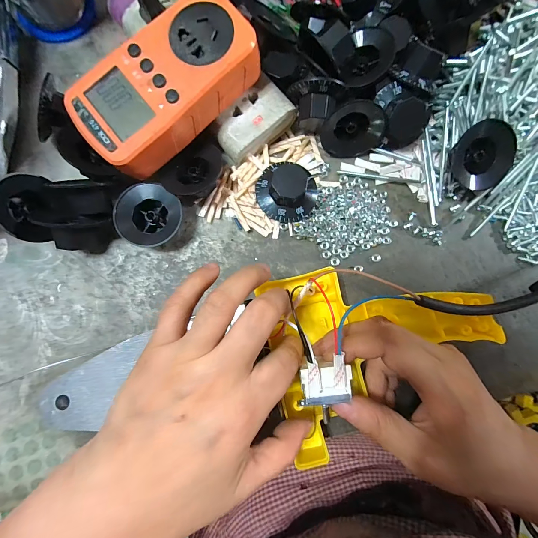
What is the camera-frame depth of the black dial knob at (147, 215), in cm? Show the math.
Edges: (112, 215), (182, 215)
Physical span parallel to the image plane ≈ 5.5 cm
Span in pixels = 182 - 112 = 70 px
Focal length ≈ 280 px
Depth = focal length × physical span / span in pixels = 280 × 5.5 / 70 = 22.0 cm
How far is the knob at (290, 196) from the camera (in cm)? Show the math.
Edges: (255, 192), (318, 192)
Physical span parallel to the image plane ≈ 4.9 cm
Span in pixels = 318 - 255 = 63 px
Depth = focal length × physical span / span in pixels = 280 × 4.9 / 63 = 21.8 cm
